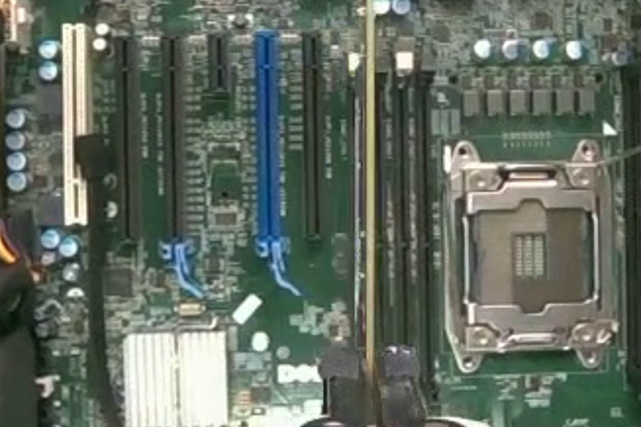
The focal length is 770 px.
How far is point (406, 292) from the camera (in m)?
0.343
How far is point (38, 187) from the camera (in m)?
0.338
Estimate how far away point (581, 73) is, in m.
0.349
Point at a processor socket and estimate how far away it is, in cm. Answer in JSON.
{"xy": [530, 226], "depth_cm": 34.5}
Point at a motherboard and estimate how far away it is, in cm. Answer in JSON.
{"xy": [543, 177], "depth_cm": 34.3}
